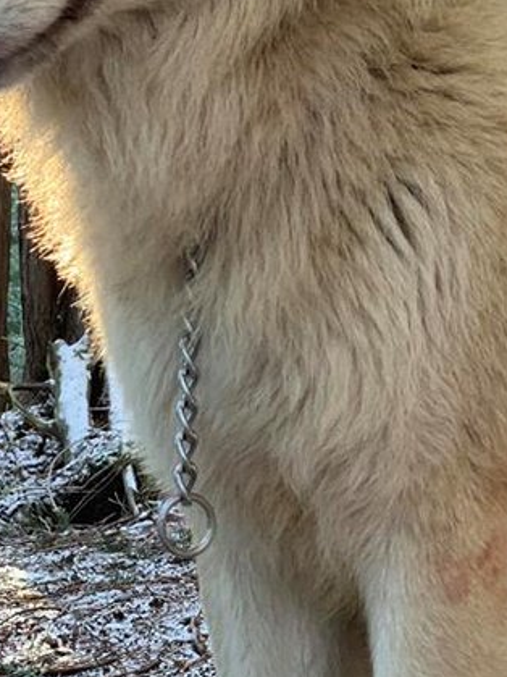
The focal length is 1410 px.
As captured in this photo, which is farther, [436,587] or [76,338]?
[76,338]

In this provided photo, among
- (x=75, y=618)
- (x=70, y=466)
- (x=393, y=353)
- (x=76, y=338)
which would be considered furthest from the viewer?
(x=76, y=338)

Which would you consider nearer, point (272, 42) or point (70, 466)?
point (272, 42)

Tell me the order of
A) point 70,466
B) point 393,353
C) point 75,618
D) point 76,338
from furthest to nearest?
point 76,338 > point 70,466 > point 75,618 > point 393,353

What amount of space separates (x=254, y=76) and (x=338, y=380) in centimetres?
53

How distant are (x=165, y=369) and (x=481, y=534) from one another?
590 millimetres

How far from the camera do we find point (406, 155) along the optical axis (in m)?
2.32

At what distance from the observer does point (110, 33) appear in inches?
95.3

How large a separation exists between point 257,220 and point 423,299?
0.99 ft

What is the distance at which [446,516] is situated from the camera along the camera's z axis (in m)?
2.28

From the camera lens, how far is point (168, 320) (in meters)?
2.46

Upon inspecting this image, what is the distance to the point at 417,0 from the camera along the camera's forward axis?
7.81 feet

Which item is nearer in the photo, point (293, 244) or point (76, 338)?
point (293, 244)

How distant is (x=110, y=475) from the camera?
26.5ft

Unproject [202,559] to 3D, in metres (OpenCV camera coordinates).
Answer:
(-0.10, 0.41, 2.68)

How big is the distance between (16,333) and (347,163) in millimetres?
28065

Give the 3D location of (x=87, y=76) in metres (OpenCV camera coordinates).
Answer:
(-0.29, -0.46, 2.48)

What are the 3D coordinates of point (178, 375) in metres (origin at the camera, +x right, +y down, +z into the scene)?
(-0.13, 0.06, 2.45)

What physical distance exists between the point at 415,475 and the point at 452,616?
22cm

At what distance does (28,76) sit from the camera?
7.72 feet

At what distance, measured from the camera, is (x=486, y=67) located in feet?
7.83

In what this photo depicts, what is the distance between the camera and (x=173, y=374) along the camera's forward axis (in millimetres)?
2465

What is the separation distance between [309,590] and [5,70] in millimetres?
1083
